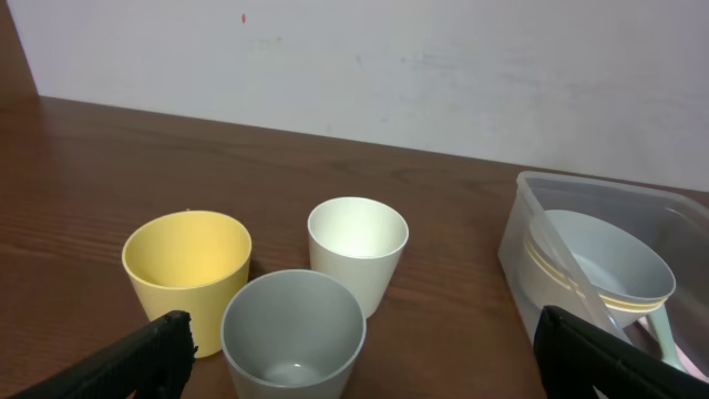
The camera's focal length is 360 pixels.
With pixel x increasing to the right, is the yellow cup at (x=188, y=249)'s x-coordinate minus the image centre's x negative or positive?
Negative.

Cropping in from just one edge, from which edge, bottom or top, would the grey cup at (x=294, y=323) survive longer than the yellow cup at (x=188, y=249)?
Top.

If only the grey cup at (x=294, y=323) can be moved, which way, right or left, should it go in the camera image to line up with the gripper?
Right.

